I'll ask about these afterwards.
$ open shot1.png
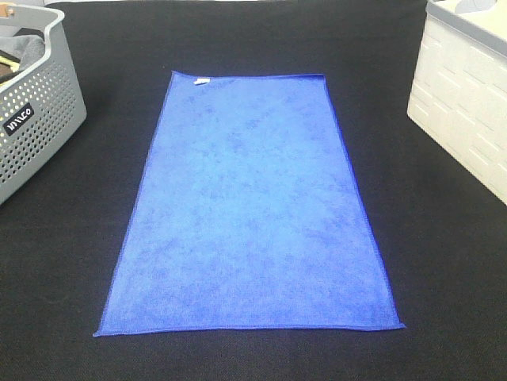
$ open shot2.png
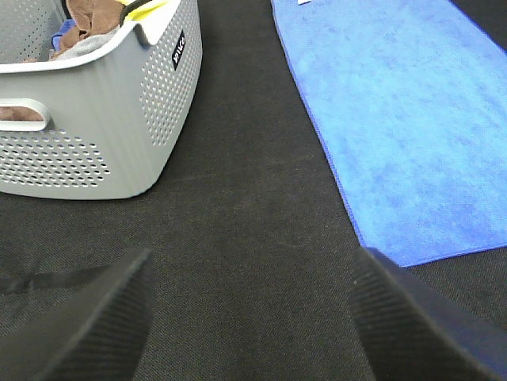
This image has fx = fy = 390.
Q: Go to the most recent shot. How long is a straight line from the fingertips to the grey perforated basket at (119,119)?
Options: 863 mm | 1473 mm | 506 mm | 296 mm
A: 296 mm
